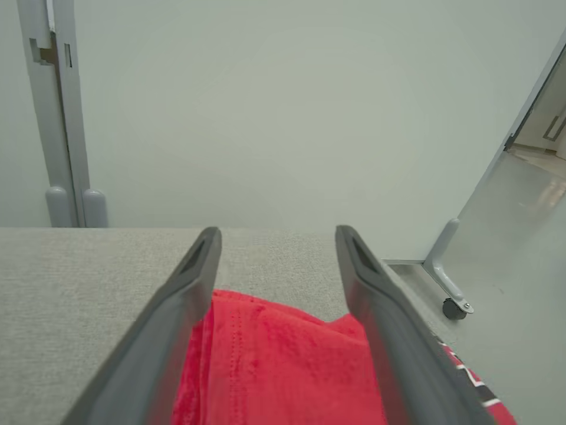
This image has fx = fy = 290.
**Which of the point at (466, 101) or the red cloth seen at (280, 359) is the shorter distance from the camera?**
red cloth seen at (280, 359)

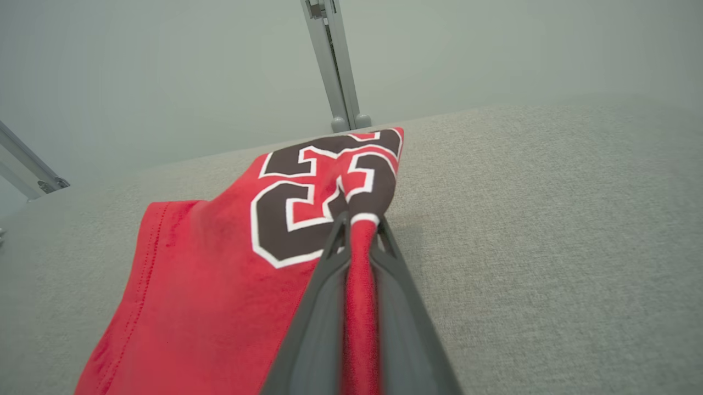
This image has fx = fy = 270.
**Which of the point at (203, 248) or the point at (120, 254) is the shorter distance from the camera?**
point at (203, 248)

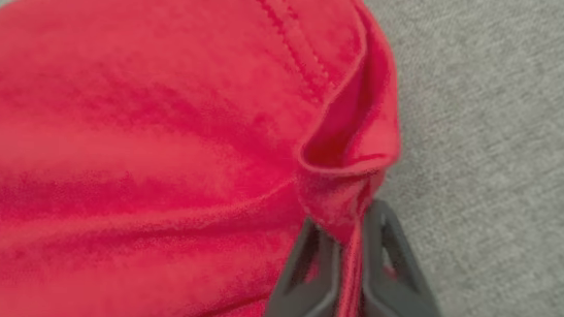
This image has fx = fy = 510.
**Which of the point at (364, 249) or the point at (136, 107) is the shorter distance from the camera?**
point at (364, 249)

